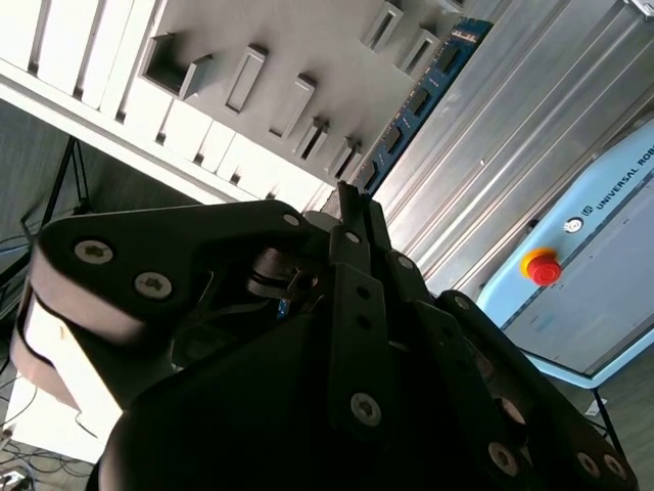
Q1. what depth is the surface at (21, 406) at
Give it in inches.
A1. 68.7 inches

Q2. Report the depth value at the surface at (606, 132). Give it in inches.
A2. 14.8 inches

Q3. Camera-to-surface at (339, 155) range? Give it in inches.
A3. 14.7 inches

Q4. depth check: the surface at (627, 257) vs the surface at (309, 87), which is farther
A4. The surface at (627, 257)

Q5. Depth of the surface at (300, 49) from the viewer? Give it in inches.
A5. 13.3 inches

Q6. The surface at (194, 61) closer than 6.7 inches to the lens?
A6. No

